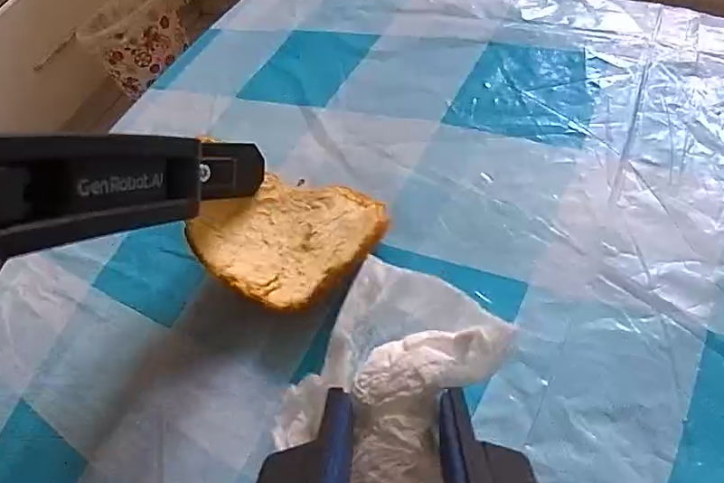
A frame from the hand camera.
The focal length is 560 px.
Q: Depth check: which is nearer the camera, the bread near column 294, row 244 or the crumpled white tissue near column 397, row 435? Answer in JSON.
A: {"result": "crumpled white tissue"}
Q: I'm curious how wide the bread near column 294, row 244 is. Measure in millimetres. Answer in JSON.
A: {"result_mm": 48}
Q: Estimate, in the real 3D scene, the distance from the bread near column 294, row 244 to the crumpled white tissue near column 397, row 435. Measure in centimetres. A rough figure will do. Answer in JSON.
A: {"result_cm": 8}
